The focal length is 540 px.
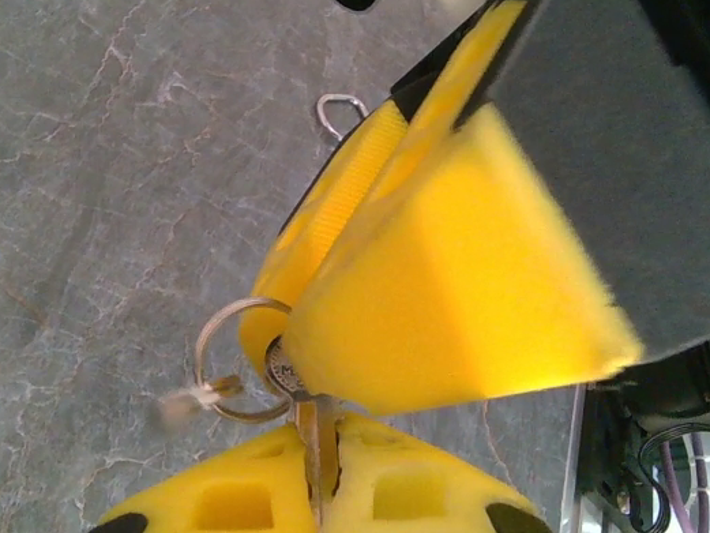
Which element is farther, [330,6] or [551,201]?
[330,6]

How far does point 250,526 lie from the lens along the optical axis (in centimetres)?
7.0

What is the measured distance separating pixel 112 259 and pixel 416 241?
0.608 ft

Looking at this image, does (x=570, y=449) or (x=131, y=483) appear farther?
(x=570, y=449)

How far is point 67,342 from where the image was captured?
0.191 m

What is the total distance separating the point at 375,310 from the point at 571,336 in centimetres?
2.2

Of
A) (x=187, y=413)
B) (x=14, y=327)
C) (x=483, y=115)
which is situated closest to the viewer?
(x=483, y=115)

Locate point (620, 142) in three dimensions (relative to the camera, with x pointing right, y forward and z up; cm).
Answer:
(3.1, 6.4, 1.5)

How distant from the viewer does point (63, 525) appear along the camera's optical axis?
17.1 cm

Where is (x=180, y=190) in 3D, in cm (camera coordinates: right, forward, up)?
(-8.2, 24.6, 3.6)

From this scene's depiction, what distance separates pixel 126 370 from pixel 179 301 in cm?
3.7

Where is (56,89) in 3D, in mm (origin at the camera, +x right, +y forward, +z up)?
(-131, 224, 78)

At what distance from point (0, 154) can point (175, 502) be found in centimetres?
19.2

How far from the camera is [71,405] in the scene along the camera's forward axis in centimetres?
18.5

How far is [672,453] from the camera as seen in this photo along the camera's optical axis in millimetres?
431

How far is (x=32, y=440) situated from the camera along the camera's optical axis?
174 millimetres

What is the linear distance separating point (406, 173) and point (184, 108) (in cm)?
22.5

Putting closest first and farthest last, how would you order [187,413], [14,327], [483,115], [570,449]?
[483,115] → [14,327] → [187,413] → [570,449]

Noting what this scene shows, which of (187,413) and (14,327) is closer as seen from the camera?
(14,327)

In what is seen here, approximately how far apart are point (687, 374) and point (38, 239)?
384 mm

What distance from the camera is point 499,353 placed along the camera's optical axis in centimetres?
6.2

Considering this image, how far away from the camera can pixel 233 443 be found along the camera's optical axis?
0.717 ft

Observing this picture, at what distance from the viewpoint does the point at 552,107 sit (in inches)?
2.42
